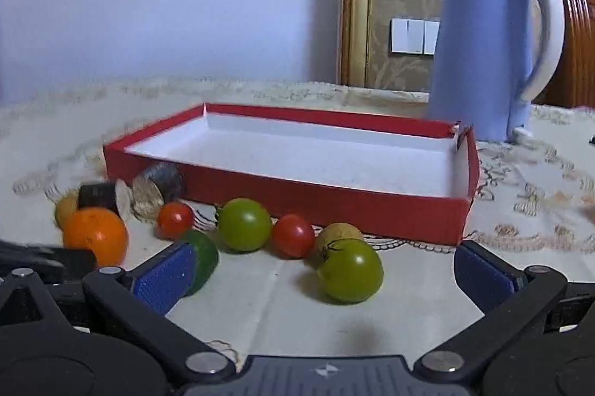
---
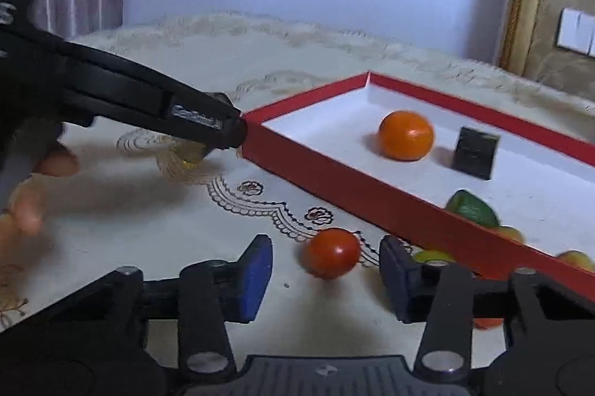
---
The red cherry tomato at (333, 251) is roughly 3.1 centimetres across.
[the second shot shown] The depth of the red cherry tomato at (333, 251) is 19.6 centimetres.
